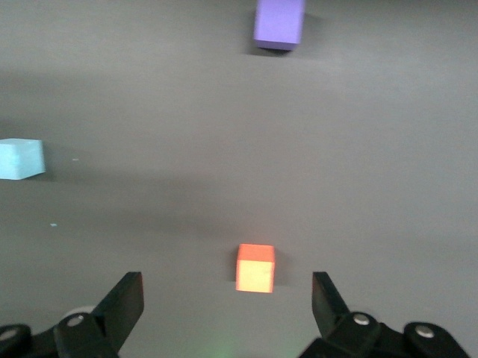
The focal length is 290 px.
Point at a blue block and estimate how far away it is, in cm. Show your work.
Position in the image: (22, 159)
Opposite edges: (22, 139), (22, 179)
Span in pixels = 179 − 139 = 40 px
Actual span ≈ 7.4 cm
Depth = focal length × actual span ÷ span in pixels = 290 × 7.4 ÷ 40 = 53.6 cm
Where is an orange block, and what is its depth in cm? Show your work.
Position in the image: (255, 268)
Opposite edges: (253, 291), (257, 244)
Span in pixels = √((257 − 253)² + (291 − 244)²) = 47 px
Actual span ≈ 8.4 cm
Depth = focal length × actual span ÷ span in pixels = 290 × 8.4 ÷ 47 = 51.8 cm
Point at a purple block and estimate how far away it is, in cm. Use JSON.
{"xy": [278, 22], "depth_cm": 40.5}
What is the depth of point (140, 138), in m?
0.52
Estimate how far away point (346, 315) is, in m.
0.11
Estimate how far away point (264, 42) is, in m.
0.43
